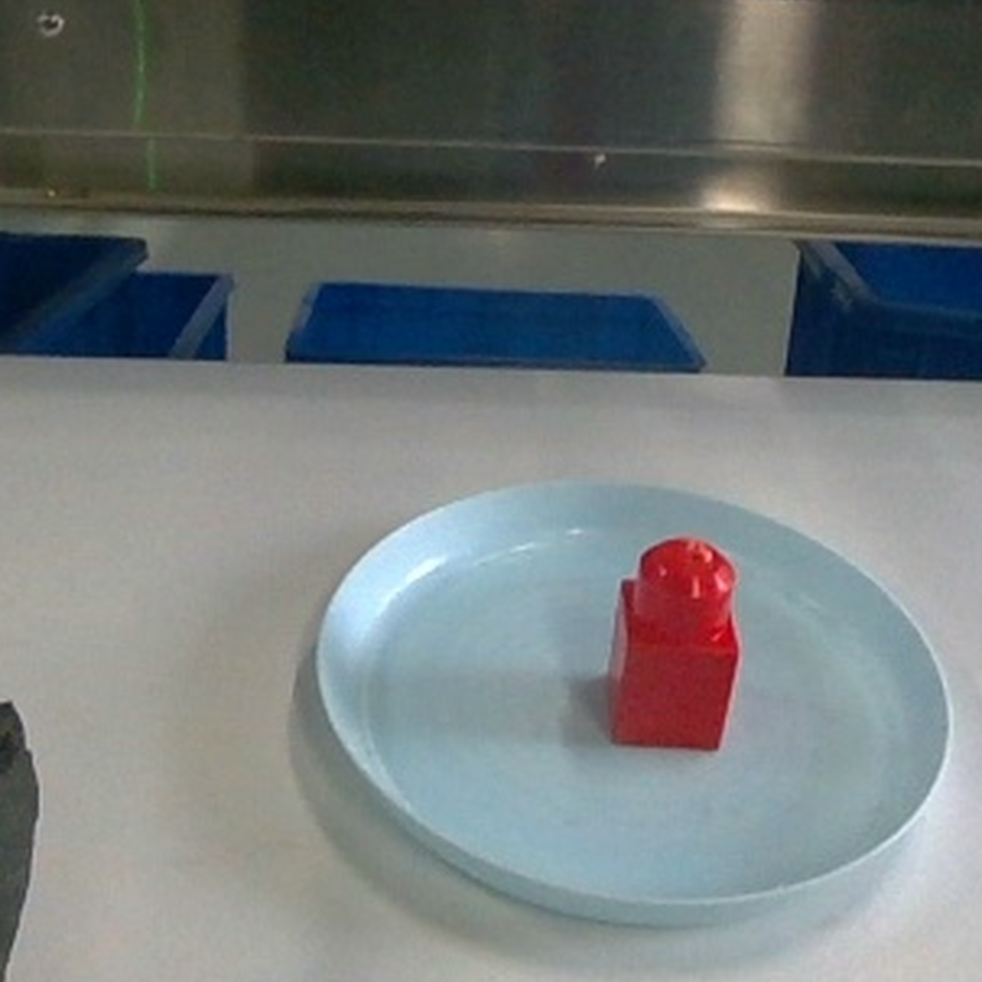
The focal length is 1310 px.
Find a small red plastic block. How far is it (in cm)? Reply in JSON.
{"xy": [674, 629], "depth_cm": 34.9}
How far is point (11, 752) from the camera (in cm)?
9.3
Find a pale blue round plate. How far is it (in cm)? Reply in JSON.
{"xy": [466, 645], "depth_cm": 40.2}
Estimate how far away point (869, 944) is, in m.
0.314
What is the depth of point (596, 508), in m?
0.453
